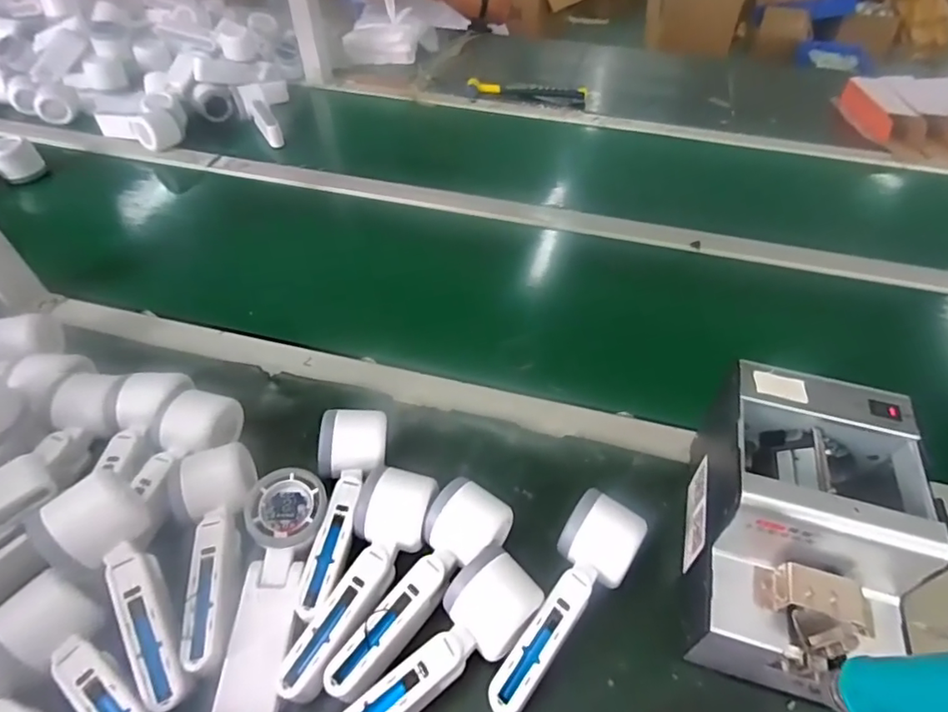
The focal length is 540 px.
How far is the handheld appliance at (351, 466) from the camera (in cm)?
44.4
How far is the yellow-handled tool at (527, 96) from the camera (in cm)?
110.1
